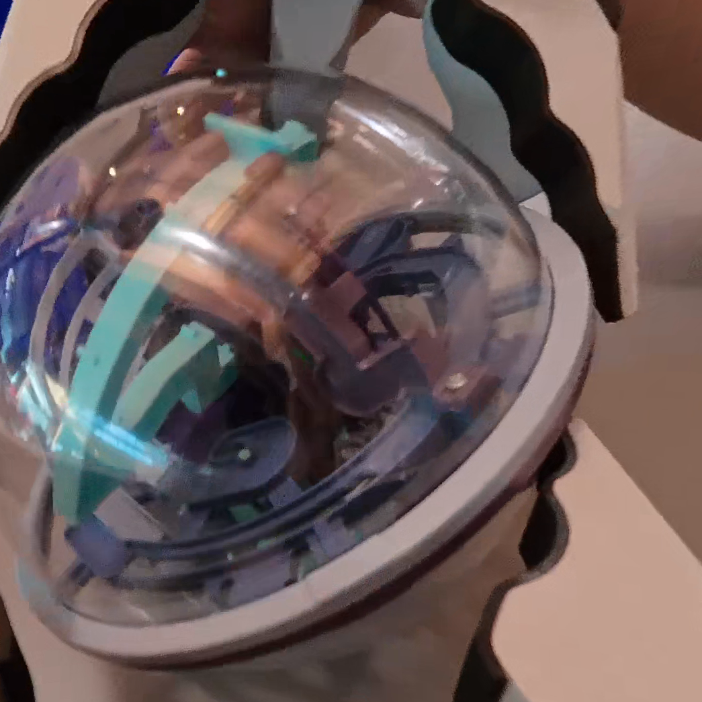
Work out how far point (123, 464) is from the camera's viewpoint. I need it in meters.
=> 0.091
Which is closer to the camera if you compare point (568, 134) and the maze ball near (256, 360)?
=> maze ball near (256, 360)
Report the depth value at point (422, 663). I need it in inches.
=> 7.1
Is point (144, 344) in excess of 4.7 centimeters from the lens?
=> Yes.
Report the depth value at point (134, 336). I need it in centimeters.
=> 9.4
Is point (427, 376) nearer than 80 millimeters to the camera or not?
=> No.
